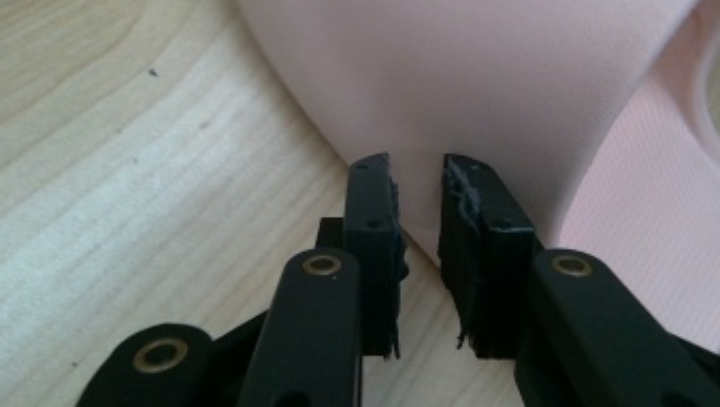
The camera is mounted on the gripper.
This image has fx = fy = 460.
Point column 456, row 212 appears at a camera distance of 89 mm.
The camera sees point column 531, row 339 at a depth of 75 mm.
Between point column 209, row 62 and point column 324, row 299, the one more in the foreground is point column 324, row 299.
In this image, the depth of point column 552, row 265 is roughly 72 mm.
